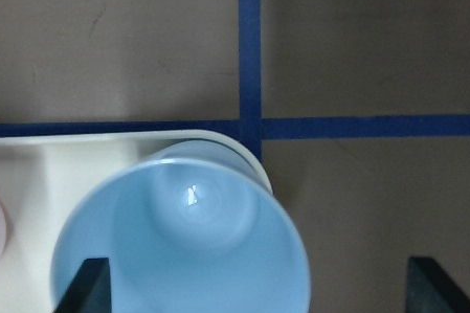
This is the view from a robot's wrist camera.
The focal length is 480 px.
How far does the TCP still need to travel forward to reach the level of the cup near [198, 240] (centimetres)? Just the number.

6

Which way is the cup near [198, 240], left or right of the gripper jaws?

left

